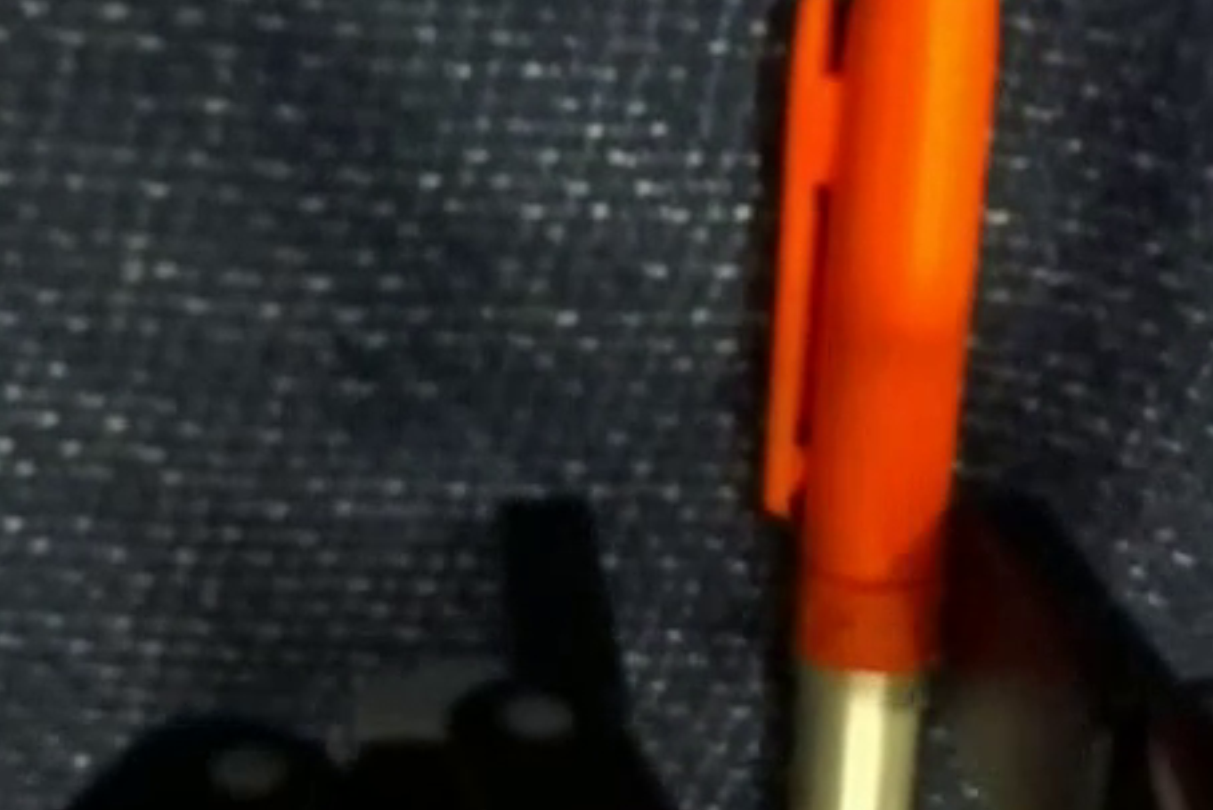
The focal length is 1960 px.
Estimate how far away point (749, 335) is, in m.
0.167
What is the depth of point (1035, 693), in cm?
14.5
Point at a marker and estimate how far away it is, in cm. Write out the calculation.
Position in the image: (893, 73)
Edge pixels: (766, 466), (950, 485)
Size in the image = √((950 − 766)² + (485 − 466)²) = 185 px
Actual size ≈ 1.5 cm
Distance from the camera = focal length × actual size / size in the image = 1960 × 1.5 / 185 = 15.9 cm
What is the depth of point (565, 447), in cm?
16.8
